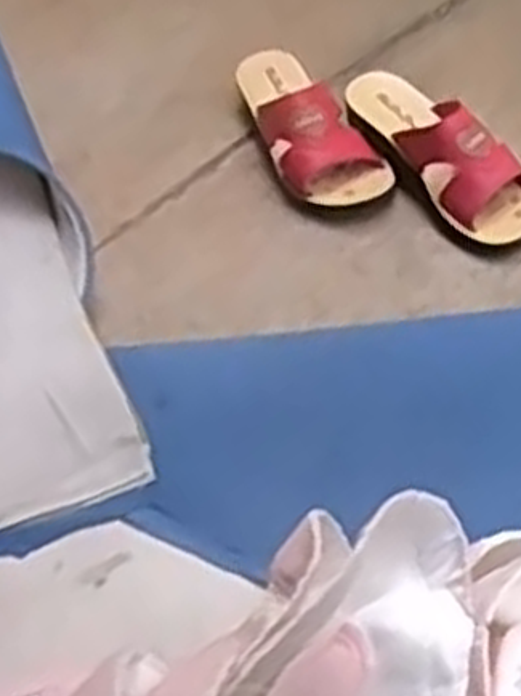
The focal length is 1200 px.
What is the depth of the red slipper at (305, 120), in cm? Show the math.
Edge pixels: (245, 57), (361, 205)
Real span across the line of sight ≈ 17.3 cm
Span in the image = sqrt((361 - 245)^2 + (205 - 57)^2) = 188 px
Depth = focal length * real span / span in the image = 1200 * 17.3 / 188 = 110.4 cm
